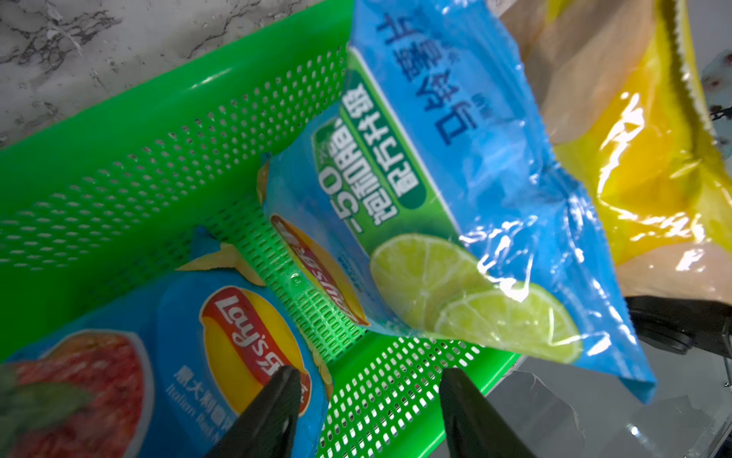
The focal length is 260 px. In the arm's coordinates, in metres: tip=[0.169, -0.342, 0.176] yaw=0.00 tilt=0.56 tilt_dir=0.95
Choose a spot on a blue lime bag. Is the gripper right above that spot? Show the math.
Blue lime bag: pixel (431, 215)
Where the gripper would land: (312, 288)
Gap right in the image ≈ 0.012 m
Gap up in the image ≈ 0.055 m
Image right, in the arm's axes = (cos(yaw), sin(yaw)) = (cos(0.00), sin(0.00)) = (1.000, 0.000)
Image up, in the arm's axes = (-sin(yaw), cos(yaw)) = (0.000, 1.000)
Move = gap right * image right + gap up * image up = 0.012 * (1.000, 0.000) + 0.055 * (0.000, 1.000) = (0.012, 0.055) m
New position = tip + move = (0.169, -0.342) + (0.012, 0.055) = (0.181, -0.287) m
Distance to move = sqrt(0.012^2 + 0.055^2) = 0.056 m
Lined up (within 0.02 m)? 0.056 >= 0.02, so no
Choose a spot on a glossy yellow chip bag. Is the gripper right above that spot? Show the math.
Glossy yellow chip bag: pixel (606, 53)
Where the gripper would land: (312, 288)
Gap right in the image ≈ 0.069 m
Gap up in the image ≈ 0.105 m
Image right, in the arm's axes = (cos(yaw), sin(yaw)) = (cos(0.00), sin(0.00)) = (1.000, 0.000)
Image up, in the arm's axes = (-sin(yaw), cos(yaw)) = (0.000, 1.000)
Move = gap right * image right + gap up * image up = 0.069 * (1.000, 0.000) + 0.105 * (0.000, 1.000) = (0.069, 0.105) m
New position = tip + move = (0.169, -0.342) + (0.069, 0.105) = (0.238, -0.237) m
Distance to move = sqrt(0.069^2 + 0.105^2) = 0.126 m
Lined up (within 0.02 m)? 0.126 >= 0.02, so no
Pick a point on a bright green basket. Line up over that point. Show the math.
Bright green basket: pixel (146, 167)
Where the gripper would land: (312, 288)
Gap right in the image ≈ -0.099 m
Gap up in the image ≈ 0.084 m
Image right, in the arm's axes = (cos(yaw), sin(yaw)) = (cos(0.00), sin(0.00)) = (1.000, 0.000)
Image up, in the arm's axes = (-sin(yaw), cos(yaw)) = (0.000, 1.000)
Move = gap right * image right + gap up * image up = -0.099 * (1.000, 0.000) + 0.084 * (0.000, 1.000) = (-0.099, 0.084) m
New position = tip + move = (0.169, -0.342) + (-0.099, 0.084) = (0.070, -0.258) m
Distance to move = sqrt((-0.099)^2 + 0.084^2) = 0.130 m
Lined up before the move (within 0.02 m)? 0.130 >= 0.02, so no
